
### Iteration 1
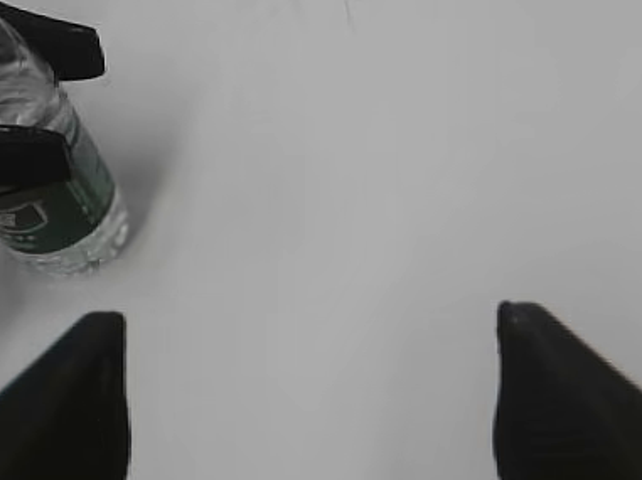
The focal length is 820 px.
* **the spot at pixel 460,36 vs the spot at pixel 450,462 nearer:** the spot at pixel 450,462
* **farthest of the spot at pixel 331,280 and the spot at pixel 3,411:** the spot at pixel 331,280

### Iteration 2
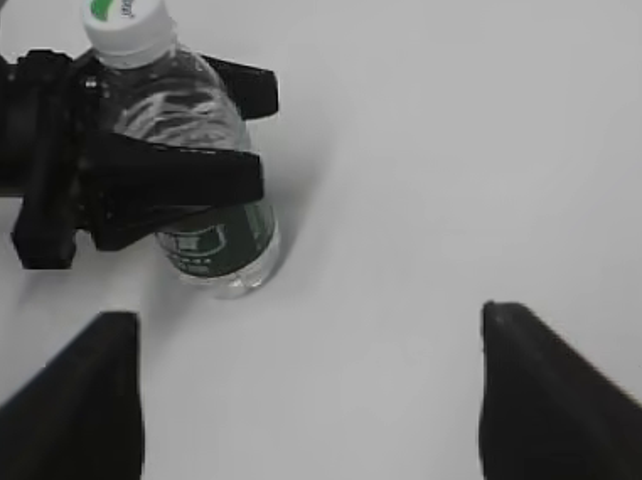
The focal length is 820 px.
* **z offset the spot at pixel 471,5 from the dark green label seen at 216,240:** 17.2 centimetres

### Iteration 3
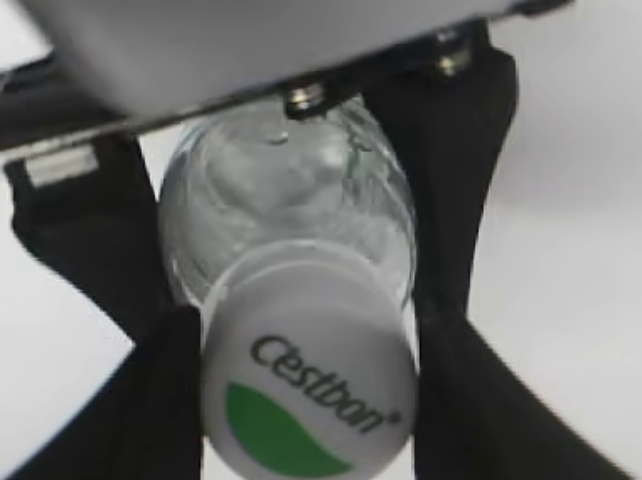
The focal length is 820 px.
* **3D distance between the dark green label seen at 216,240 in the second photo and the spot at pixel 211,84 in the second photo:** 7.2 centimetres
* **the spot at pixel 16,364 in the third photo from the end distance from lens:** 38.3 centimetres
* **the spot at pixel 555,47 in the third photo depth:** 27.7 centimetres
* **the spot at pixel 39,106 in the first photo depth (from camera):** 33.0 centimetres
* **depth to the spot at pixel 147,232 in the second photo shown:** 35.1 centimetres
